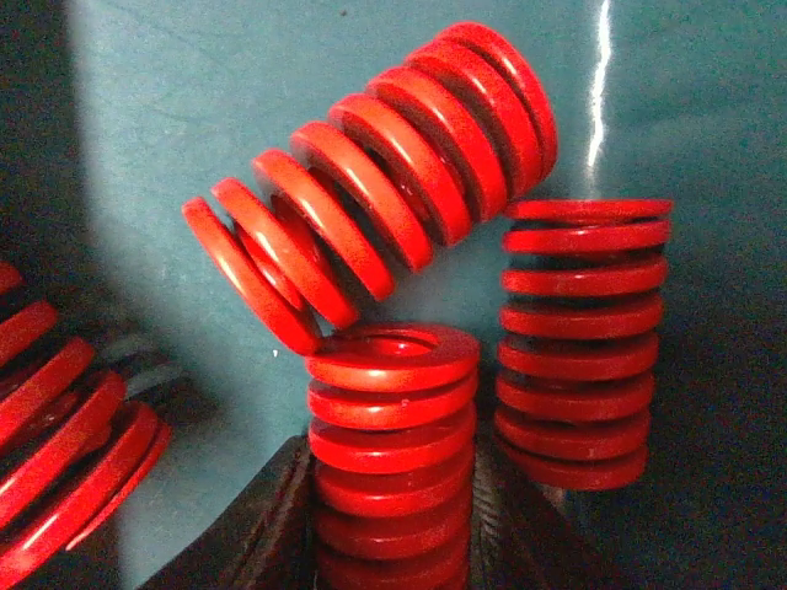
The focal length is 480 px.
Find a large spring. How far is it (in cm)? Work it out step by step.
Position in the image: (449, 135)
Endpoints: (236, 288), (530, 67)
Size in pixels = √((530 − 236)² + (288 − 67)²) = 368 px
Actual size ≈ 5.1 cm
Depth = focal length × actual size / size in pixels = 480 × 5.1 / 368 = 6.7 cm
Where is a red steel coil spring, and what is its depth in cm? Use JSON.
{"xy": [391, 390], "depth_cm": 7.2}
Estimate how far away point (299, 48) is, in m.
0.09
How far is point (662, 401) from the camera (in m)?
0.09
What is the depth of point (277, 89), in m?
0.09
